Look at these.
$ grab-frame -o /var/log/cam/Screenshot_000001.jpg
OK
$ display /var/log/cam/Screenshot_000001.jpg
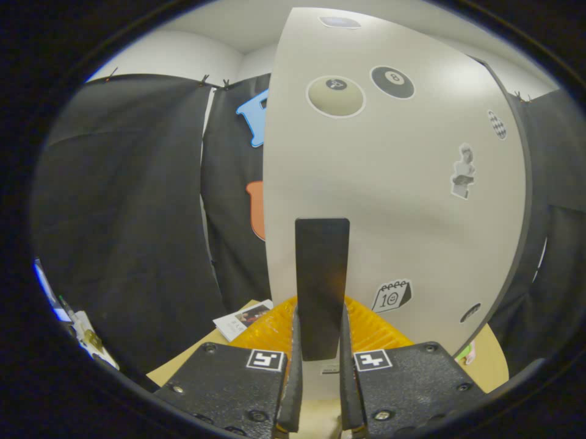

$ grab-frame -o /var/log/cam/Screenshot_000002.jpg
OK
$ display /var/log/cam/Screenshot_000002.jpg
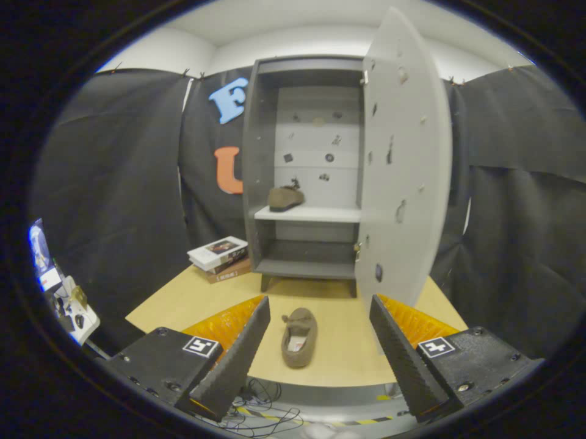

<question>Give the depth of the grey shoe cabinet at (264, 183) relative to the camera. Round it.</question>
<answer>0.72 m</answer>
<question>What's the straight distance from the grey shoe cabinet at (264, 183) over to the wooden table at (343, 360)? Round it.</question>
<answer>0.69 m</answer>
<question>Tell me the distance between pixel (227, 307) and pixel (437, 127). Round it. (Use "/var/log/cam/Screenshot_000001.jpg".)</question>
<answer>1.27 m</answer>
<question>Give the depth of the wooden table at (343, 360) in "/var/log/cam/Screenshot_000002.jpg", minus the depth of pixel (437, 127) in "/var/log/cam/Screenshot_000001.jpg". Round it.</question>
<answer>0.21 m</answer>
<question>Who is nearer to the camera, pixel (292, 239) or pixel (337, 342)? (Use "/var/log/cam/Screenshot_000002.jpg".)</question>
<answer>Pixel (337, 342)</answer>
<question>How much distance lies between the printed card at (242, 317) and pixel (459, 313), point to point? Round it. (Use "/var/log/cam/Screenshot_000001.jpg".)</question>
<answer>0.65 m</answer>
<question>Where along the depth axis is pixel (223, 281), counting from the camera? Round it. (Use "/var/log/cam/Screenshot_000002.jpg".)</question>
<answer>0.78 m</answer>
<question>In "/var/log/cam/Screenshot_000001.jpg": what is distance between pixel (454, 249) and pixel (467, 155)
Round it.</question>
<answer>0.12 m</answer>
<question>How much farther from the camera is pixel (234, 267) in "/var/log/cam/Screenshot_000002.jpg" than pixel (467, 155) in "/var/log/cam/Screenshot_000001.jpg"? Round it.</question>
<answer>0.68 m</answer>
